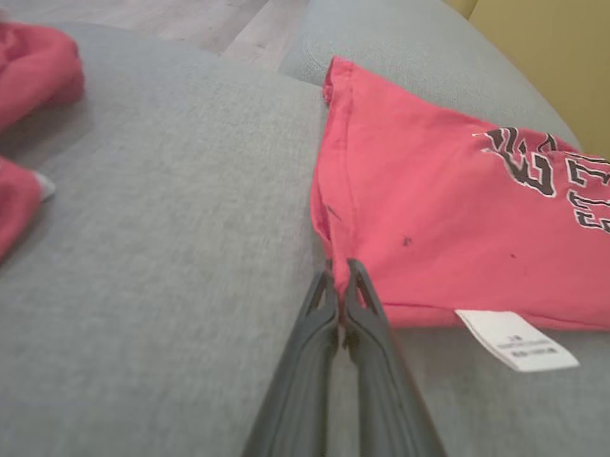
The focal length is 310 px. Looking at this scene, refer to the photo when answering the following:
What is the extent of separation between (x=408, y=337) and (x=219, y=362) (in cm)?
7.4

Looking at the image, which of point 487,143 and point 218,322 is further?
point 487,143

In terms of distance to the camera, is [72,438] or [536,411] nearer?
[72,438]

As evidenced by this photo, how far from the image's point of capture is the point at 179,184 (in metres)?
0.157

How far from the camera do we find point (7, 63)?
0.145 meters

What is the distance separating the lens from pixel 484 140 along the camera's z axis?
0.768ft

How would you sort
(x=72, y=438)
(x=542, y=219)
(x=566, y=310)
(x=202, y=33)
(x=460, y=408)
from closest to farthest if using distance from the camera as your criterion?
(x=72, y=438) → (x=460, y=408) → (x=566, y=310) → (x=542, y=219) → (x=202, y=33)

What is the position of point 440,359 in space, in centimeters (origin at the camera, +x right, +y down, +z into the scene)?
(5.5, 5.4, 11.9)

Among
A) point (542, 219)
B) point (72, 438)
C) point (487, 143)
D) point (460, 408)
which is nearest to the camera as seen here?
point (72, 438)

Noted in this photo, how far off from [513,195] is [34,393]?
10.32 inches

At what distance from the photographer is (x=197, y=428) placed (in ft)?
0.304

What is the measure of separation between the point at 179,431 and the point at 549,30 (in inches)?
42.43

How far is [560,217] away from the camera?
20.4 centimetres

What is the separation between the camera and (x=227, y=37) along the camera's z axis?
127.1 centimetres

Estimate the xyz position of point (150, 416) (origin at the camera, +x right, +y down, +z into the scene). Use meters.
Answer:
(-0.045, 0.056, 0.093)

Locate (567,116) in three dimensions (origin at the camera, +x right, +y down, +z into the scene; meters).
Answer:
(0.565, -0.245, 0.606)

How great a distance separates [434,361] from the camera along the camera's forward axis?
118mm

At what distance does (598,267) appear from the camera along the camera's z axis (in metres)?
0.171

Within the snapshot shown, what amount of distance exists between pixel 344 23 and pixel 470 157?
1.423 ft

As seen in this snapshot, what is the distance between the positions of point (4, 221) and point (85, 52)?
0.172m

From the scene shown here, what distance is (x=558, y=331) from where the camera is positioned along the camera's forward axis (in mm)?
140

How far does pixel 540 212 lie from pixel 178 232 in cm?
22.9

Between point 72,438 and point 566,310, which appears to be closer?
point 72,438
